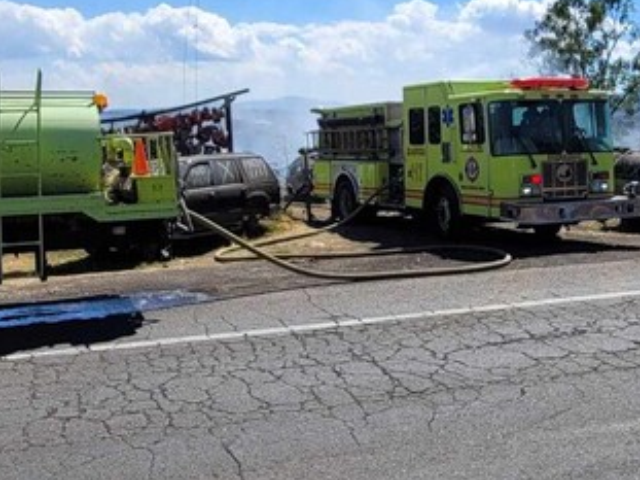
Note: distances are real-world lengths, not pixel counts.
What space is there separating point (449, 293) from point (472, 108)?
5573 mm

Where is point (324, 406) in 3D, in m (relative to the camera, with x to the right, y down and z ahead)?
(0.03, 0.99, 5.66)

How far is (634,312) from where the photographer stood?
322 inches

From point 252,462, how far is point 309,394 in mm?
1195

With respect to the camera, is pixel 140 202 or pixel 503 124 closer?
pixel 140 202

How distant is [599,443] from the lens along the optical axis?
4.83 metres

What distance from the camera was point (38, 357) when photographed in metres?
7.33

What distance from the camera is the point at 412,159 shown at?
16.4 meters

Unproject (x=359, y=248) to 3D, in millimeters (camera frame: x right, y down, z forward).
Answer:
(621, 120, 14670)

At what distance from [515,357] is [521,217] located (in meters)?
7.34

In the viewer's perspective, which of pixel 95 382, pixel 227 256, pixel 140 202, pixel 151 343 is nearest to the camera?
pixel 95 382

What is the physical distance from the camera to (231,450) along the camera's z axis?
497cm

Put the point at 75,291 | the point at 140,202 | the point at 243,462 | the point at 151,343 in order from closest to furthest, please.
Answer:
the point at 243,462, the point at 151,343, the point at 140,202, the point at 75,291

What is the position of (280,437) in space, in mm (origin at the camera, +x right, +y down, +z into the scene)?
(-210, 1061, 5123)

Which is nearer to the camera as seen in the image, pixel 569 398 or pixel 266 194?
pixel 569 398

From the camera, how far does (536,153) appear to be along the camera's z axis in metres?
14.1

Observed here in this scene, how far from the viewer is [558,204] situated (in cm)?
1407

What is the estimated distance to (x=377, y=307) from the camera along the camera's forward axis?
29.1ft

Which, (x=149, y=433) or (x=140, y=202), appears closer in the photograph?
(x=149, y=433)

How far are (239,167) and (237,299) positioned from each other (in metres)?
7.16

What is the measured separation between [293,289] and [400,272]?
4.96 feet

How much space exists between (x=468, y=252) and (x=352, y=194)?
5288mm

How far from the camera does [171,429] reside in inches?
211
